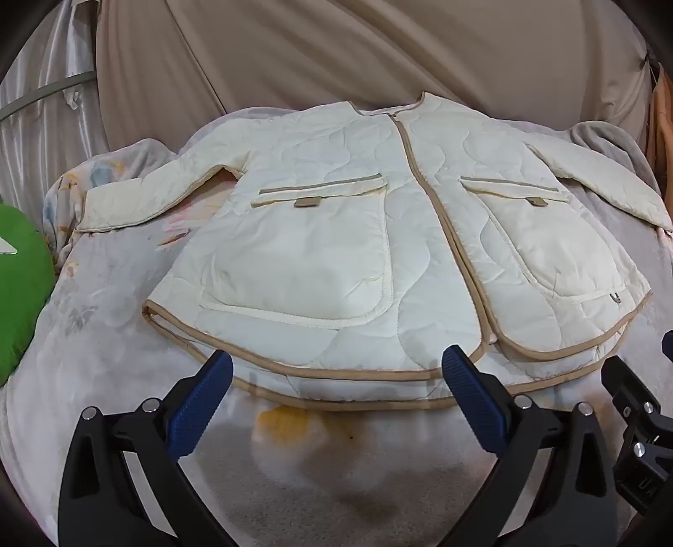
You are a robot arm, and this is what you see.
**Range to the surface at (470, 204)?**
I'd estimate 21.9 cm.

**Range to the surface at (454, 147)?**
I'd estimate 31.5 cm.

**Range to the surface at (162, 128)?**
I'd estimate 52.7 cm.

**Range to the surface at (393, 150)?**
I'd estimate 33.6 cm.

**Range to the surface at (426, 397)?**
I'd estimate 12.8 cm.

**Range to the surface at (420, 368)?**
I'd estimate 13.4 cm.

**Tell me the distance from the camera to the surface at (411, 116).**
Its depth is about 41.3 cm.

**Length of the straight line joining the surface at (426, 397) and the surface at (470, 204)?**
Roughly 18.3 cm in a straight line.

